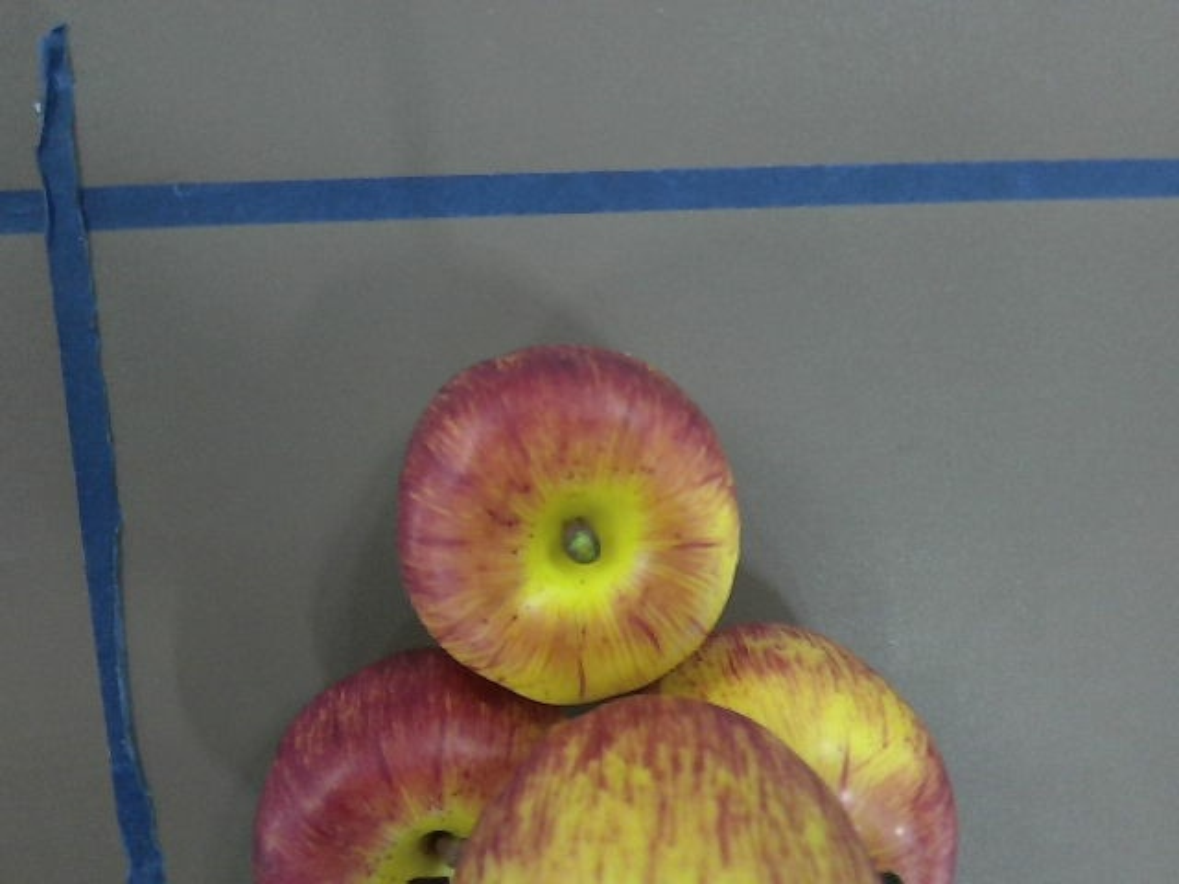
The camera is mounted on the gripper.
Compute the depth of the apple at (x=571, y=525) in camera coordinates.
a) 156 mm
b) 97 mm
a) 156 mm
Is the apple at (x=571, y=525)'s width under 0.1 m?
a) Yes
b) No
a) Yes
